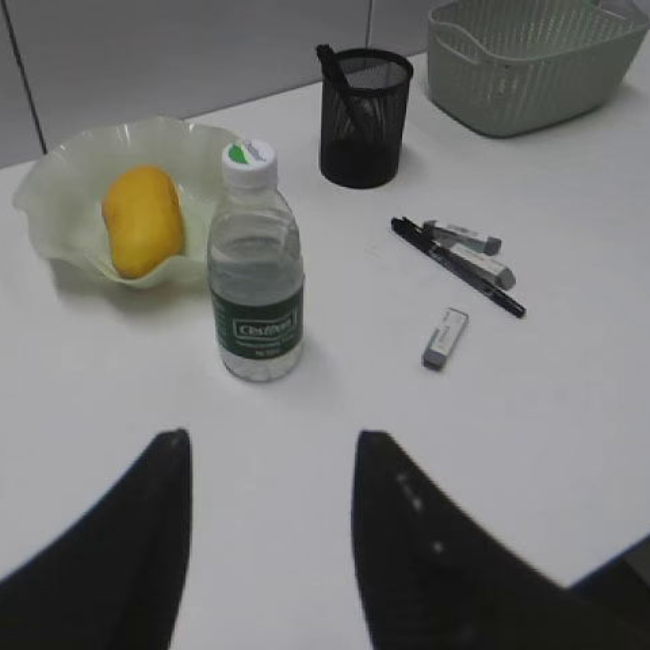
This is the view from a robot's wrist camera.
Determine which of the eraser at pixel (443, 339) and the bottle is closer to the gripper's fingertips and name it.
(1) the eraser
(2) the bottle
(2)
To get to the mango in this view, which way must the eraser slide, left or right?
(1) left
(2) right
(1)
Along the gripper's pointing axis, does a displacement of 10 inches leave the fingertips short of the plane level with the mango?
(1) No
(2) Yes
(2)
Relative to the photo, should the eraser be pushed down or up so it arrives at the mango?
(1) up
(2) down
(1)
